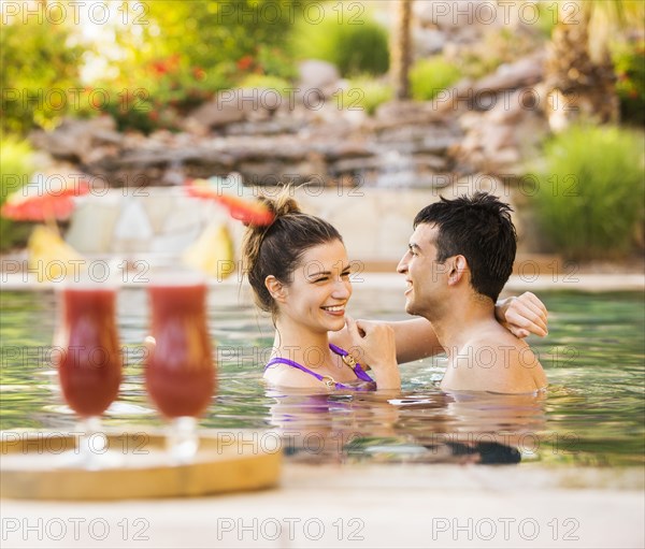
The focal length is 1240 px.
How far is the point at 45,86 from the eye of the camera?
54.8 feet

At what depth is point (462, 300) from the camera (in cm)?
484

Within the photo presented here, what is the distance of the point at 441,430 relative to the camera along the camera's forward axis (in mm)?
3941

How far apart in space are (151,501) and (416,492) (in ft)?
1.84

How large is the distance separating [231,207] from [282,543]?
691 mm

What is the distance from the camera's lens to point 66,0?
1800 centimetres

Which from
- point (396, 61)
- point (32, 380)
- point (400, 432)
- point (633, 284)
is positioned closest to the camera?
point (400, 432)

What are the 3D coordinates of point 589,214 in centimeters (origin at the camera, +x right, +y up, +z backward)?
(291, 66, -1348)

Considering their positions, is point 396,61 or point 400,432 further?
point 396,61

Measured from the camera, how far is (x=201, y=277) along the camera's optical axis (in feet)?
8.06

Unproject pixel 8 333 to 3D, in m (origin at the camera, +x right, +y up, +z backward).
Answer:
(-1.95, -0.37, -7.68)

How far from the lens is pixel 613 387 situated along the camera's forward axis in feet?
17.8

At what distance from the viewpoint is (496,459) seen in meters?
3.26

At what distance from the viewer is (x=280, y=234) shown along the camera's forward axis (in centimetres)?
490

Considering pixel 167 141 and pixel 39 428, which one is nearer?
pixel 39 428

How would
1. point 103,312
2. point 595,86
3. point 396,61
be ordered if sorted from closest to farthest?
point 103,312, point 595,86, point 396,61

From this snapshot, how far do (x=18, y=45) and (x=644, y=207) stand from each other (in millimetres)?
8384

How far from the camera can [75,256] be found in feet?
8.35

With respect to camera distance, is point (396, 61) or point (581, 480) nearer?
point (581, 480)

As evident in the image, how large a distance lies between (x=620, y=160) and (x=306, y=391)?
962cm

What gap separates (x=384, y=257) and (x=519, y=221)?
1.91 metres

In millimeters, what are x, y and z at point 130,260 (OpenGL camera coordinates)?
(-417, 30, -2686)

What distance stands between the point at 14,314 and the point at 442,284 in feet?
15.6
